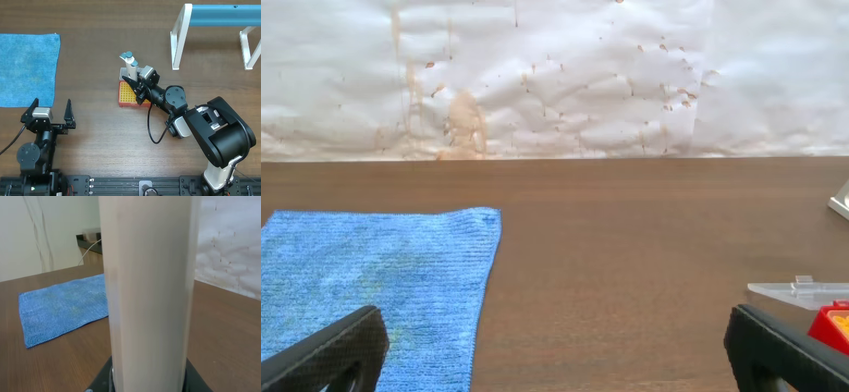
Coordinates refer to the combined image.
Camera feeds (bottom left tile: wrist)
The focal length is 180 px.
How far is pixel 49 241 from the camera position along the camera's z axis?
1.427 metres

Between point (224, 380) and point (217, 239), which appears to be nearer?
point (224, 380)

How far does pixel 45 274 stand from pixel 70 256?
845 mm

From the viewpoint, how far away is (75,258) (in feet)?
5.217

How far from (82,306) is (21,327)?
0.453 ft

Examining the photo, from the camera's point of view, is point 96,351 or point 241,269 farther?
point 241,269

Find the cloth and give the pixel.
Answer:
(62,307)

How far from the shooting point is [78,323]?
1.304ft

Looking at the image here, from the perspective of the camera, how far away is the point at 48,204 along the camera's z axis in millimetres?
1351

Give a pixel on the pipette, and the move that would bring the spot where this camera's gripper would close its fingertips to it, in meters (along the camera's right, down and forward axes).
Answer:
(150, 294), offset (-0.004, -0.031, -0.049)

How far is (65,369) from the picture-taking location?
28.8 centimetres

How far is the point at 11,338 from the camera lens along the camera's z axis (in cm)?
37.7

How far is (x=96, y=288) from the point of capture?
57.3cm

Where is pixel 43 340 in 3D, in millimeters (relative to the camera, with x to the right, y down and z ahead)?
(-166, 90, 358)

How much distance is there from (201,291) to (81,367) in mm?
370

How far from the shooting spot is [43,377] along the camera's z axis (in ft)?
0.916

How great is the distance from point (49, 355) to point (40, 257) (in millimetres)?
1285

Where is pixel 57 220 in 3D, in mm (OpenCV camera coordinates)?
(-555, -564, 1415)
